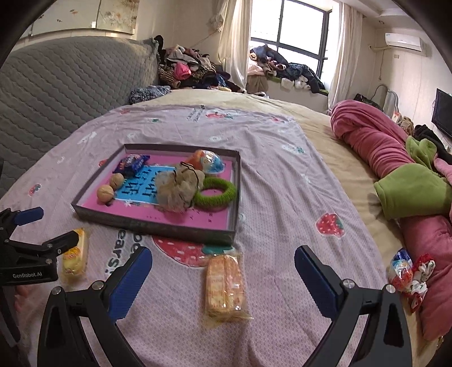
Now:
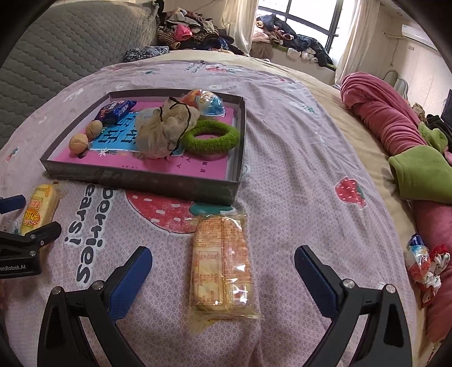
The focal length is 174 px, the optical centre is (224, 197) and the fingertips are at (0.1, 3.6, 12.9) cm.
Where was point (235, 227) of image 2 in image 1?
[233, 262]
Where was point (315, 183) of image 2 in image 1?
[297, 222]
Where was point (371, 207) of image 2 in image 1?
[350, 234]
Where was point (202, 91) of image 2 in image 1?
[205, 152]
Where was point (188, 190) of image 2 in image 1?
[200, 236]
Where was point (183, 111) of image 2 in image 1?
[192, 175]
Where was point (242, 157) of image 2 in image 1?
[238, 210]
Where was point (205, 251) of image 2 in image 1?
[214, 277]
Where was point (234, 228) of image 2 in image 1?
[233, 262]
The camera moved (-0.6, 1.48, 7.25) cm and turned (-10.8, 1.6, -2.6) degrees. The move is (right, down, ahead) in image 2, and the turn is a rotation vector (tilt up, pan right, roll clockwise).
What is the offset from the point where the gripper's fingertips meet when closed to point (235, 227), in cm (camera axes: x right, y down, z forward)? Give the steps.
Match in image 1: (233, 262)
Lens distortion: small
Without the rotation = (233, 262) rotated by (10.8, -1.6, 2.6) degrees = (226, 227)
Shift in x = 226 - 235 = -9 px, too small to triangulate
Depth by eye ≈ 13.5 cm
Right of the camera = (x - centre x) × depth / focal length = (235 - 224) × 13.5 / 174 = 0.9 cm
Down from the camera = (y - centre y) × depth / focal length = (227 - 197) × 13.5 / 174 = 2.3 cm
From the fingertips = (right, down, depth) - fingertips = (0.9, 2.3, 13.5) - (0.1, 3.6, 12.9) = (0.8, -1.3, 0.6) cm
Between the fingers? maybe
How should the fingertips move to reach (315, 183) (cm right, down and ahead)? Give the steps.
Match in image 1: (297, 222)
Lens distortion: too large to triangulate
Depth by eye ≈ 21.0 cm
Right of the camera ≈ 12.3 cm
Down from the camera ≈ -1.9 cm
From the fingertips = (right, down, depth) - fingertips = (12.3, -1.9, 21.0) - (0.1, 3.6, 12.9) = (12.2, -5.5, 8.1) cm
Between the fingers? no
